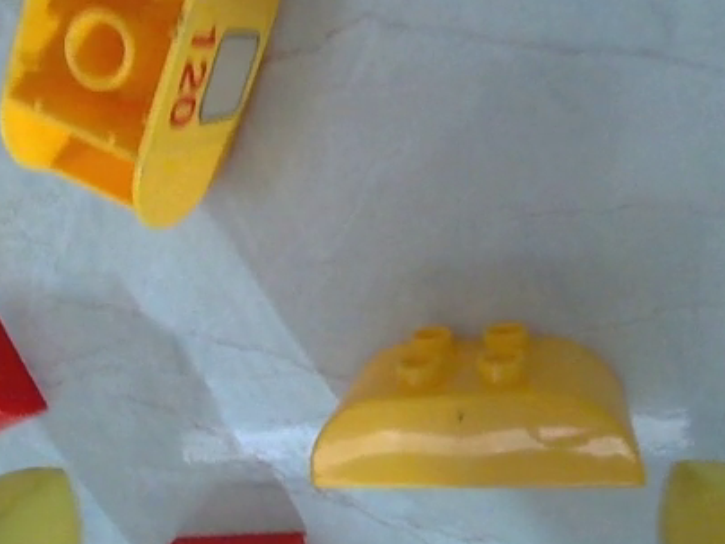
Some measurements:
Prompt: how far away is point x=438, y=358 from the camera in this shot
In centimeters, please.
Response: Point x=438, y=358 sits about 14.2 cm away.

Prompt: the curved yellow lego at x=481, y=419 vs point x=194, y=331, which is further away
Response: Point x=194, y=331, it's more distant.

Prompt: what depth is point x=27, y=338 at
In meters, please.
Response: Maybe 0.191 m.

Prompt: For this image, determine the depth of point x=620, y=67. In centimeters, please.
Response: 14.0 cm, roughly.

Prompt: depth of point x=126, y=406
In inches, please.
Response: Around 7.4 in.

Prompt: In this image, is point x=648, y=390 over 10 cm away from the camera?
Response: yes

